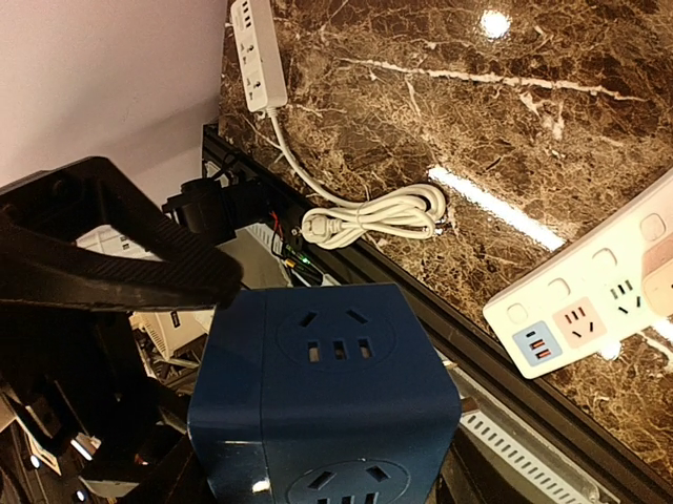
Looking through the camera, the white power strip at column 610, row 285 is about 18.9 centimetres away.
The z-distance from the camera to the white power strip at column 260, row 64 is 38.9 centimetres.
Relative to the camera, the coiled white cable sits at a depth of 30.9 centimetres.
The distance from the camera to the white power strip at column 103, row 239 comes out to 38.9 centimetres.
